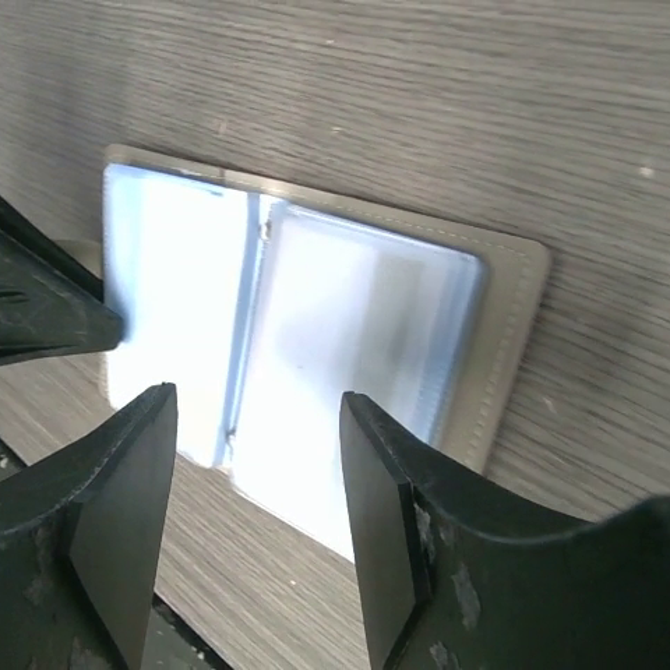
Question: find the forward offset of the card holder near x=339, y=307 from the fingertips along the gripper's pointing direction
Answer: approximately 0.030m

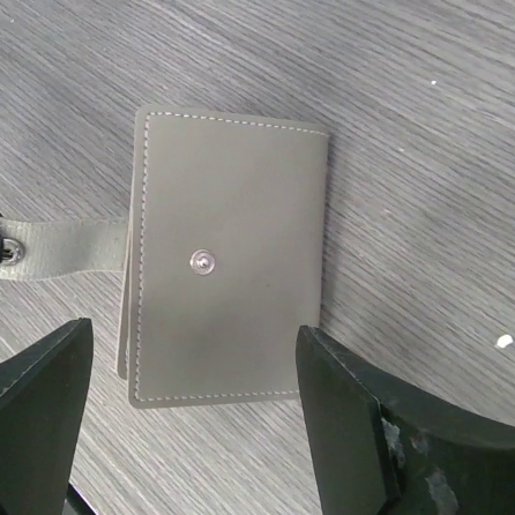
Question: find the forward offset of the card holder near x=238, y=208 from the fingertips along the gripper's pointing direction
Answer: approximately 0.051m

